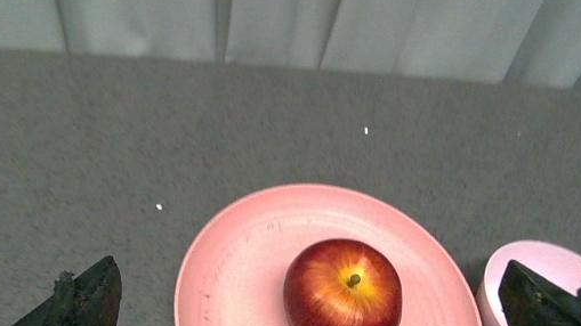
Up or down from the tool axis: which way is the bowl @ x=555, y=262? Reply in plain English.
In the tool frame, the vertical direction toward the bowl @ x=555, y=262 is down.
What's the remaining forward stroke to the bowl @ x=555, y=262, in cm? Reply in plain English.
Along the tool axis, the bowl @ x=555, y=262 sits beyond the tool tip by 21.5 centimetres.
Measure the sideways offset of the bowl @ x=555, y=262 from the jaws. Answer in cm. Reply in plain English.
The horizontal offset in the image from the tool tip to the bowl @ x=555, y=262 is 23.1 centimetres to the right.
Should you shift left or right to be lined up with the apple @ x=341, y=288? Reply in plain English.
Relative to my fingers, the apple @ x=341, y=288 is on my right.
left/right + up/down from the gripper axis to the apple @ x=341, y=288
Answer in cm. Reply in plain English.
To line the gripper up with the apple @ x=341, y=288 in its own frame, it should move 3.9 centimetres to the right and 12.8 centimetres down.
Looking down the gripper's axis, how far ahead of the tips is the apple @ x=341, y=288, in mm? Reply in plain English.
Along the tool axis, the apple @ x=341, y=288 sits beyond the tool tip by 138 millimetres.
